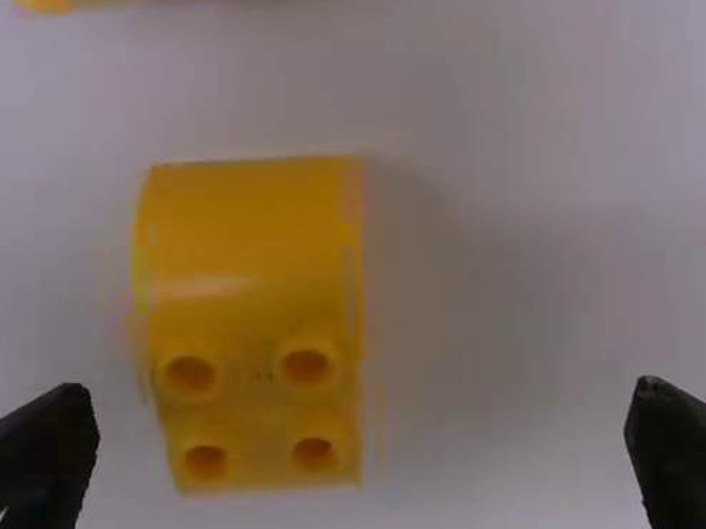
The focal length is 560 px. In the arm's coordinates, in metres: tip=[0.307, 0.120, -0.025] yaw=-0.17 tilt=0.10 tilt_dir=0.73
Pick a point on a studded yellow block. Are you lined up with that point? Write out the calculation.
Studded yellow block: at (247, 339)
Spot straight below the gripper: (360, 412)
Offset right in the picture ≈ -0.016 m
Offset up in the picture ≈ 0.022 m
Picture right, in the arm's axes = (cos(yaw), sin(yaw)) = (cos(-0.17), sin(-0.17)) = (0.986, -0.169)
Picture up, in the arm's axes = (-sin(yaw), cos(yaw)) = (0.169, 0.986)
Move = offset right * picture right + offset up * picture up = -0.016 * (0.986, -0.169) + 0.022 * (0.169, 0.986) = (-0.012, 0.024) m
Goal = tip + move = (0.307, 0.120) + (-0.012, 0.024) = (0.295, 0.144) m
Distance to move = sqrt((-0.012)^2 + 0.024^2) = 0.027 m
Lined up (within 0.02 m)? 0.027 >= 0.02, so no
